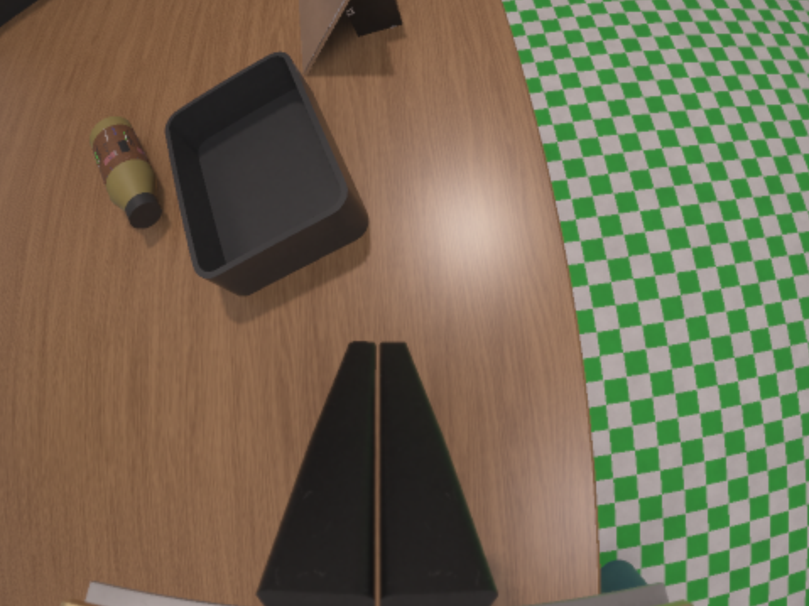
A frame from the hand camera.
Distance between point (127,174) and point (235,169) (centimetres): 10
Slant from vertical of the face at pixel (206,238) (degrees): 0
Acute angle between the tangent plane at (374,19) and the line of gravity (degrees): 0
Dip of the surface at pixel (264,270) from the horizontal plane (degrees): 90
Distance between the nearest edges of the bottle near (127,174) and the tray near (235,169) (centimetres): 3
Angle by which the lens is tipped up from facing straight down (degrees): 19
